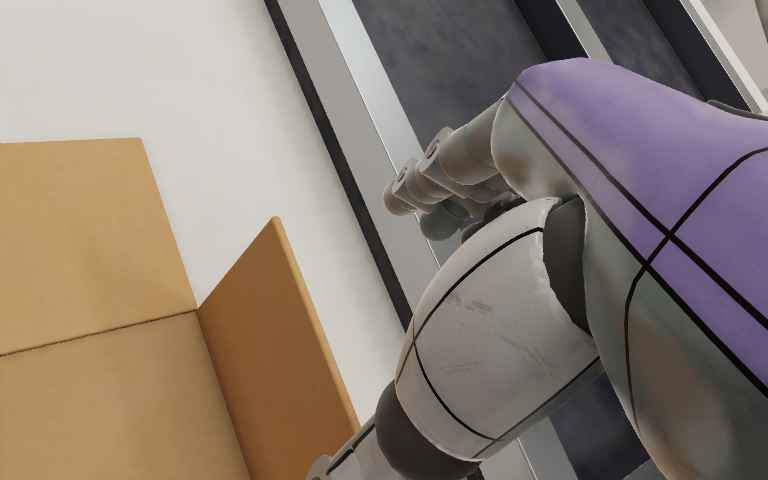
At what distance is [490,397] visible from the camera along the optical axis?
0.312 feet

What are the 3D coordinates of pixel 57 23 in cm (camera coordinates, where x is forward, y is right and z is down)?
(46.3, -24.8, -16.4)

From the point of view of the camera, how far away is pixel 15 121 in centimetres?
41.2

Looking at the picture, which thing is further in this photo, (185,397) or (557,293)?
(185,397)

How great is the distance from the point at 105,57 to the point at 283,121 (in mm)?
148

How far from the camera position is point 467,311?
94 millimetres

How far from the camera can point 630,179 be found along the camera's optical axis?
3.08 inches

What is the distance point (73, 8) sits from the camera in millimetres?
477

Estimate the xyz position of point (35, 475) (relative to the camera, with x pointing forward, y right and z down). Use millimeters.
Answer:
(328, -187, 127)

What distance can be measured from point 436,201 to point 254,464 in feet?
0.837

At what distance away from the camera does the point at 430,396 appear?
10.2 cm

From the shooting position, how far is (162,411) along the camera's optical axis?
37.6cm

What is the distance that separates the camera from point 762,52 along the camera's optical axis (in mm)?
2778

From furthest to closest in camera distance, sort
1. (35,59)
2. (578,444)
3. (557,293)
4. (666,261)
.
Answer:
(578,444) > (35,59) > (557,293) > (666,261)

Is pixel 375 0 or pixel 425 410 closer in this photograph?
pixel 425 410

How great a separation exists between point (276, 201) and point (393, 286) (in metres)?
0.119

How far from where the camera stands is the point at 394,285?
50.4 cm

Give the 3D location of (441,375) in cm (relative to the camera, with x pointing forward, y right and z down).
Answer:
(9.9, 0.9, 2.2)

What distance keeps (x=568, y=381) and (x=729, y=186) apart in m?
0.039

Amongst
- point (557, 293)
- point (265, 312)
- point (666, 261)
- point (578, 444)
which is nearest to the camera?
point (666, 261)

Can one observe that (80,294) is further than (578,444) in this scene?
No

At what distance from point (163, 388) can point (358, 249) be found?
198mm

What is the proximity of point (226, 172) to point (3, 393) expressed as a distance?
0.219 meters
